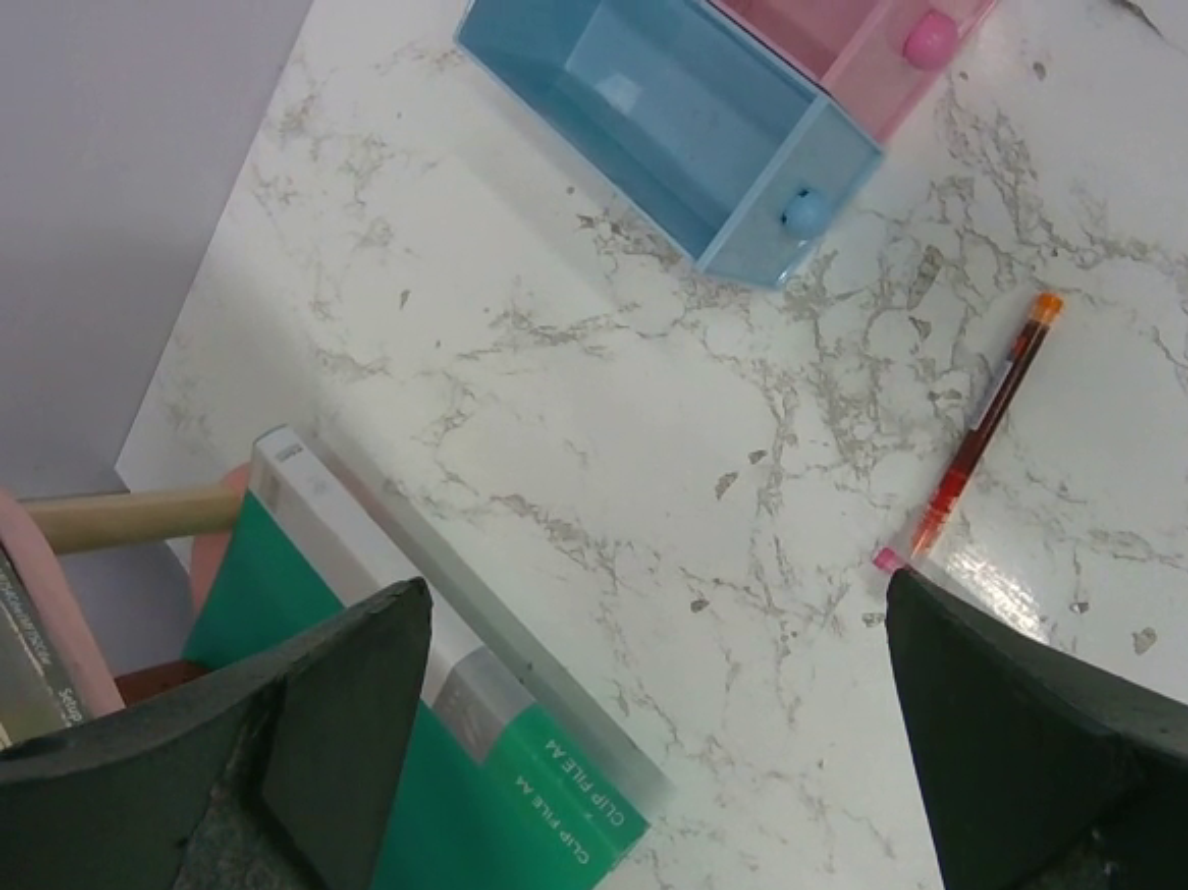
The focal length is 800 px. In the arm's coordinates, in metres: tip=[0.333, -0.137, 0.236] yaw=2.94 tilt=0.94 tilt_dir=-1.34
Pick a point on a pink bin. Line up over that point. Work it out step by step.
Pink bin: pixel (877, 51)
Where the gripper would land: (916, 509)
Error right in the picture ≈ -0.001 m
Error up in the picture ≈ 0.165 m
Picture right, in the arm's axes = (cos(yaw), sin(yaw)) = (cos(2.94), sin(2.94)) = (-0.980, 0.200)
Picture up, in the arm's axes = (-sin(yaw), cos(yaw)) = (-0.200, -0.980)
Move = error right × picture right + error up × picture up = -0.001 × (-0.980, 0.200) + 0.165 × (-0.200, -0.980) = (-0.032, -0.162) m
Goal = tip + move = (0.333, -0.137) + (-0.032, -0.162) = (0.301, -0.299) m
Distance to move = √((-0.032)² + (-0.162)²) = 0.165 m
Lined up to begin with (within 0.02 m)? 0.165 ≥ 0.02, so no
